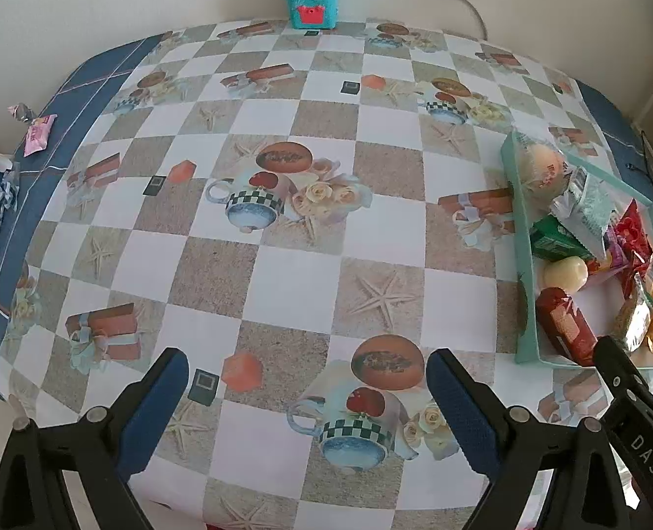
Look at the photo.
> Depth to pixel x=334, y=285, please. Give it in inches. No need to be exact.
9
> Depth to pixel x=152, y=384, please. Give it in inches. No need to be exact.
3
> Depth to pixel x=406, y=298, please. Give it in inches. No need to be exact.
9
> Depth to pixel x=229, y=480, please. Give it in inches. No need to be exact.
7
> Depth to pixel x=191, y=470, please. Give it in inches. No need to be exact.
7
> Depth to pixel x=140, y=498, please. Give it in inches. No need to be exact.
6
